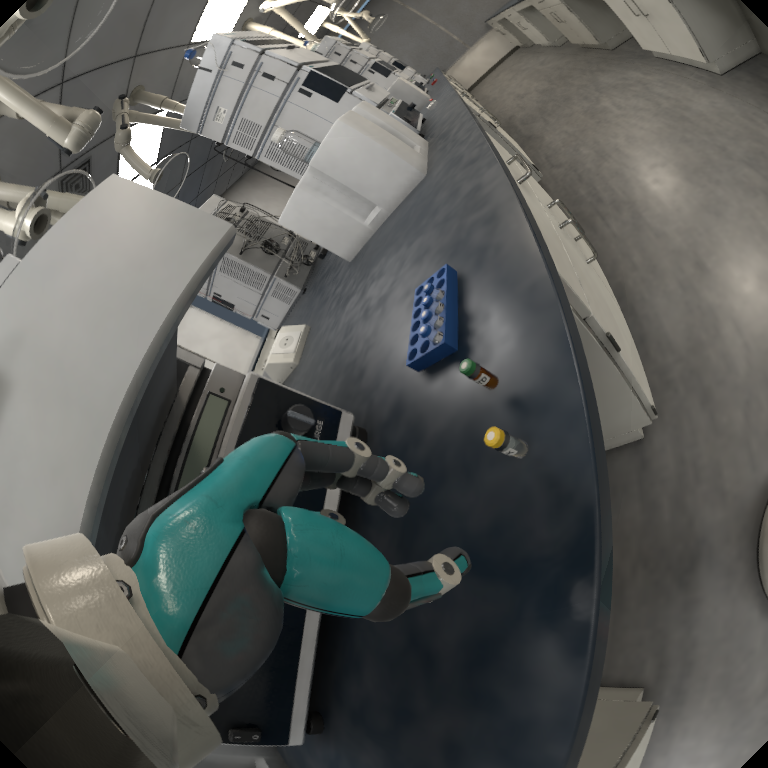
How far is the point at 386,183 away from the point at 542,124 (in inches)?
87.83

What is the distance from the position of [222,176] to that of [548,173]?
4992mm

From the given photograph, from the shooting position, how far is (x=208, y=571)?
0.036 metres

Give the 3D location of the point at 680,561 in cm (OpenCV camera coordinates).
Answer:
(74.2, 44.4, 44.7)

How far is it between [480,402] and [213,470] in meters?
0.207

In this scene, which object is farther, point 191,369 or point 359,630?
point 191,369

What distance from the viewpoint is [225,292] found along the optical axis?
162.2 cm

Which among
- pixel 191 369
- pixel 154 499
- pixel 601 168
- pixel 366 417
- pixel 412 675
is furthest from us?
pixel 601 168

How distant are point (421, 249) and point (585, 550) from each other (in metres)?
0.451

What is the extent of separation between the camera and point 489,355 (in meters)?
0.247

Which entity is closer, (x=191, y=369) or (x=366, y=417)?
(x=191, y=369)

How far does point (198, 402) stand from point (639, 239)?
1436 millimetres

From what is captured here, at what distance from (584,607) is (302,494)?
0.255 meters

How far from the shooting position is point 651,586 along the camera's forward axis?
48.1cm

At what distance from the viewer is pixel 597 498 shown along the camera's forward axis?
0.130 metres

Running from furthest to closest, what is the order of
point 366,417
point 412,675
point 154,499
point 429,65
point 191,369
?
point 429,65, point 366,417, point 191,369, point 154,499, point 412,675

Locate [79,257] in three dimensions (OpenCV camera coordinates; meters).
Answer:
(-0.147, -0.061, 0.093)

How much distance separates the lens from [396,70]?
160.2 cm

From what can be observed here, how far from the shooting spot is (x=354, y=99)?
0.777 m

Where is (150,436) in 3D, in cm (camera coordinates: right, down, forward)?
(-21.8, 4.9, 23.6)

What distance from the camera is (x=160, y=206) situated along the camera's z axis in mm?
127

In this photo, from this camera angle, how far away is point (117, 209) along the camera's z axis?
0.110 metres

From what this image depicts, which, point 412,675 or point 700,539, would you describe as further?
point 700,539
